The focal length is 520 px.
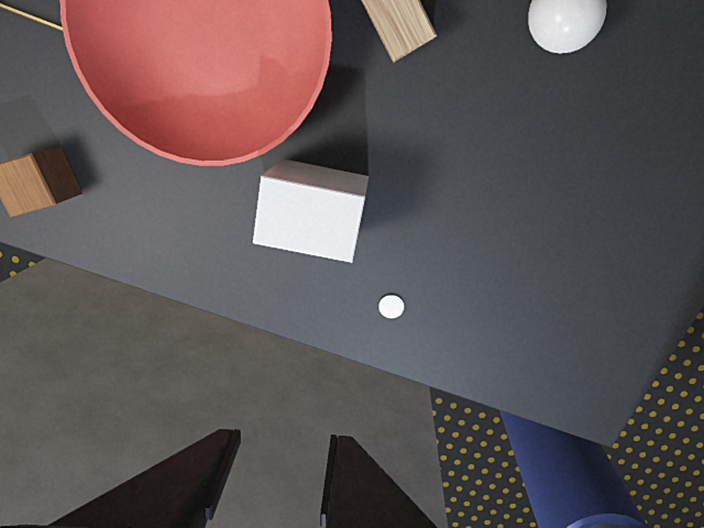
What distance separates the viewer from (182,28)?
1.099ft

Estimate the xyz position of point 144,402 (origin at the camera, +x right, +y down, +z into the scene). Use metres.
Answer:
(-0.292, 0.195, 0.751)

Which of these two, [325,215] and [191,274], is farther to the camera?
[191,274]

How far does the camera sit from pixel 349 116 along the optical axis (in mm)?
350

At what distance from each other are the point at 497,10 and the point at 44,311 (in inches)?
32.58

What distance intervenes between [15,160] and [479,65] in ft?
0.989

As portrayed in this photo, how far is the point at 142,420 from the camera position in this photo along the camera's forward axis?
0.718 meters

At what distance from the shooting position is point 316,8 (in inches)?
11.93

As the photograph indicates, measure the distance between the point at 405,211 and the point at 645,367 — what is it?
0.226 meters

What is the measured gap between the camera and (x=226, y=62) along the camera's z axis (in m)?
0.340

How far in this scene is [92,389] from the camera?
73.9 cm

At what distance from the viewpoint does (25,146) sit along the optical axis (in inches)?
14.65

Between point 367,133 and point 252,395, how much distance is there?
23.52 inches

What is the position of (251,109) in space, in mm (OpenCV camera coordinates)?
(-65, -101, 344)

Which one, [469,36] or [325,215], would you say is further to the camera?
[469,36]

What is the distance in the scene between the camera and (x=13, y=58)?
13.87 inches
